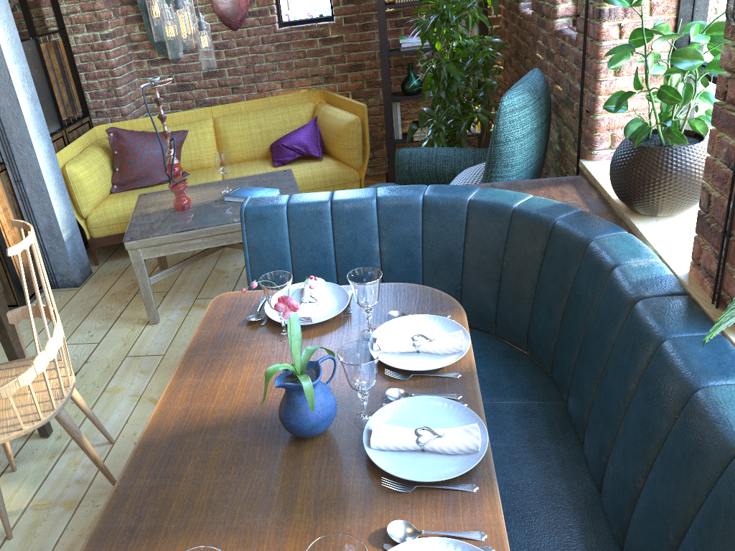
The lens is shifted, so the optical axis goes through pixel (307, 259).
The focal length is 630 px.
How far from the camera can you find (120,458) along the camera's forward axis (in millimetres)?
2462

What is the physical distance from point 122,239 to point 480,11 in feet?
8.38

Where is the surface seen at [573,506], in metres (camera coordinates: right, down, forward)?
(0.65, 0.61, 1.55)

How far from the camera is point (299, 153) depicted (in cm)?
434

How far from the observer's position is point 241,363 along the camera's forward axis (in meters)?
1.77

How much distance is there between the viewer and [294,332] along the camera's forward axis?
1.42 meters

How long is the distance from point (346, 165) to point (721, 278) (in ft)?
9.79

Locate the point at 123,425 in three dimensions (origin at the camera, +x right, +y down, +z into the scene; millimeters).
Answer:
(-768, 696, 2642)

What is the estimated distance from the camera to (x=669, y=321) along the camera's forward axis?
1409 mm

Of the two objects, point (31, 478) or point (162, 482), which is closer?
point (162, 482)

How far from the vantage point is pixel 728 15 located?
3.94 ft

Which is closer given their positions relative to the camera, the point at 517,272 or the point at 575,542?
the point at 575,542

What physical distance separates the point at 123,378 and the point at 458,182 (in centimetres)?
178

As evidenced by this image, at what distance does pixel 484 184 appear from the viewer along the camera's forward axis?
2.42 m

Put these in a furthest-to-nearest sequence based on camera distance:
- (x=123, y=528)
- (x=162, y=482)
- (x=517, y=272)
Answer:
(x=517, y=272), (x=162, y=482), (x=123, y=528)

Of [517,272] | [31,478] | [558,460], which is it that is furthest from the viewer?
[31,478]

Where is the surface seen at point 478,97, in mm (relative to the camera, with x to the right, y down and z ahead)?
(998, -948, 3701)

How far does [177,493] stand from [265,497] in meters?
0.20

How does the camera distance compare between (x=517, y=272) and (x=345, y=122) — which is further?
(x=345, y=122)

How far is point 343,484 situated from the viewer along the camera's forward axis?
131cm

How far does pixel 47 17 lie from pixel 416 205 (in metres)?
3.35

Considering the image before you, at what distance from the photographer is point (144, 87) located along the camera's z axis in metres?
3.04

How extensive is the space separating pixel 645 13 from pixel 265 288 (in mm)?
1605
